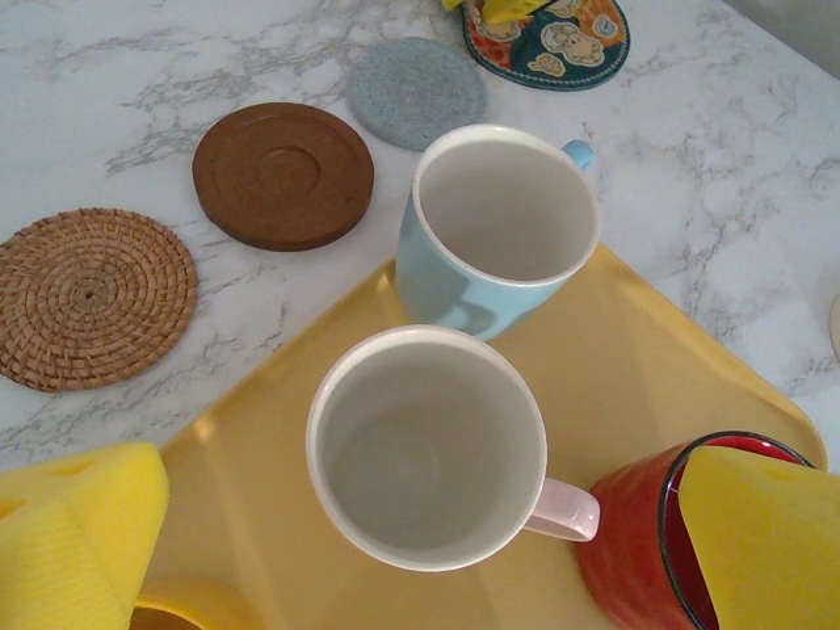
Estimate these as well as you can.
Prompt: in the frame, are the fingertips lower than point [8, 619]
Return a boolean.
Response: false

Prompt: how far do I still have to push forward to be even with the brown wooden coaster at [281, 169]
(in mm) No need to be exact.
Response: 254 millimetres

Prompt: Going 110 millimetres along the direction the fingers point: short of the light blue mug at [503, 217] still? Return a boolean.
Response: true

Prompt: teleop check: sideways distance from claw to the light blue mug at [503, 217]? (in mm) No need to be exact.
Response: 41 millimetres to the right

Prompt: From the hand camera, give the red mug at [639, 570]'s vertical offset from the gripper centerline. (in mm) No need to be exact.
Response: 113 millimetres down

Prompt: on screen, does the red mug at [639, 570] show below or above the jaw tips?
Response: below

